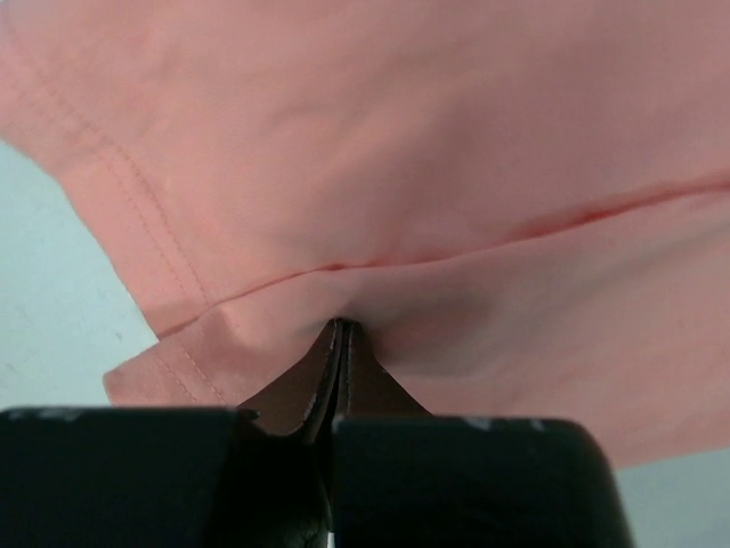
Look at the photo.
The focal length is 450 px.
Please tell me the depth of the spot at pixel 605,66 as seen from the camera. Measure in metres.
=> Around 0.121 metres.
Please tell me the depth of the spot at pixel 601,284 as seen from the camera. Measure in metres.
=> Around 0.137 metres.
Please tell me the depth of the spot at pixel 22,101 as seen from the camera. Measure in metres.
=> Around 0.132 metres.
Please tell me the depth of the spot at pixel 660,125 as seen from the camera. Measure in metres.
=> Around 0.122 metres.
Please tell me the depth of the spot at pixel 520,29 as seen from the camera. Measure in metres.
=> Around 0.120 metres.
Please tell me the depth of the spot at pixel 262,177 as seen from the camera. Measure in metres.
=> Around 0.133 metres.
